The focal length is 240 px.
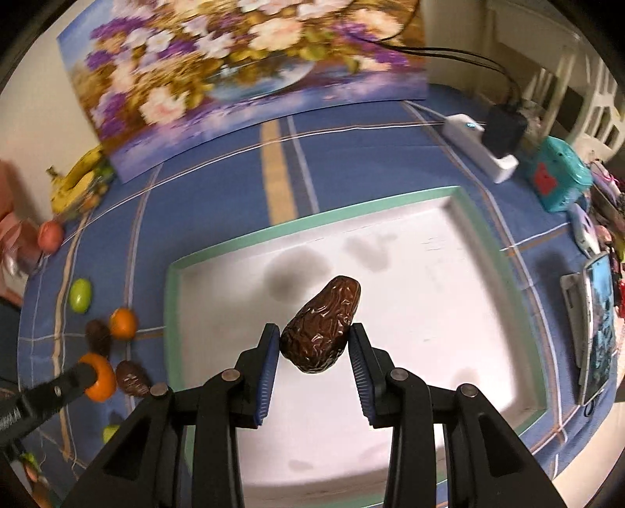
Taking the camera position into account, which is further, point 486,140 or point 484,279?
point 486,140

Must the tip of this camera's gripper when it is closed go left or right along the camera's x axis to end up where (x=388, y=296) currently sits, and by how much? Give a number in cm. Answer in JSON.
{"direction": "right", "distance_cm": 6.2}

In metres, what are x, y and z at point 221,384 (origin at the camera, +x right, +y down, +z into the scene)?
(-0.029, 0.038, 0.068)

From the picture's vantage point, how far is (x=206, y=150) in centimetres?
31.6

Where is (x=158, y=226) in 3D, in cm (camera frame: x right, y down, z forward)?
(-19.8, -5.5, 26.2)

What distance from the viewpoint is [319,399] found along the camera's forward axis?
0.162 m

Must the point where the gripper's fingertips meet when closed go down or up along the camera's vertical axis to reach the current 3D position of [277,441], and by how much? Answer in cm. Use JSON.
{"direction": "down", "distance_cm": 9.9}

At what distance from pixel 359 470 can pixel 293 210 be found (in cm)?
24.3

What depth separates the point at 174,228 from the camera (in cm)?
25.4

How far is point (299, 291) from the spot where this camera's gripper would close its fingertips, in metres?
0.075

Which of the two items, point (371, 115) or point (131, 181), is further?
point (131, 181)

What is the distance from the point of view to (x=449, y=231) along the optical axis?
205mm

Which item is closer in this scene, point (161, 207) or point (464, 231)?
point (464, 231)

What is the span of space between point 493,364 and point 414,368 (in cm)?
7.8

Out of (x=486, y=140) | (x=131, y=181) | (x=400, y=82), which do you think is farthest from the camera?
(x=131, y=181)

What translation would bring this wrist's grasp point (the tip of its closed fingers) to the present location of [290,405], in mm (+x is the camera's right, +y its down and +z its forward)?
(-17, 69, 33)

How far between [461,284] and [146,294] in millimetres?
323

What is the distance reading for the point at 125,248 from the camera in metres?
0.258

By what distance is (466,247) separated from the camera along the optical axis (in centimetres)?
19.5

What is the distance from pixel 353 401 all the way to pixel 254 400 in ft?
0.394

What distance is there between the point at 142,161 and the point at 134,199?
0.273ft

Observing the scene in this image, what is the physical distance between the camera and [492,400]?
0.135 meters

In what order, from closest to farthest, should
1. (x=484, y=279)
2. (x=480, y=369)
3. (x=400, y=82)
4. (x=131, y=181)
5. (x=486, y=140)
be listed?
(x=480, y=369) < (x=484, y=279) < (x=486, y=140) < (x=400, y=82) < (x=131, y=181)

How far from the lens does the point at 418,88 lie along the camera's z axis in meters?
0.296

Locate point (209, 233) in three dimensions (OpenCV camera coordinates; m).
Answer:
(-0.110, -0.037, 0.240)

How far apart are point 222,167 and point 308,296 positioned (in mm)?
214

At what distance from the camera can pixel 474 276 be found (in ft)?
0.601
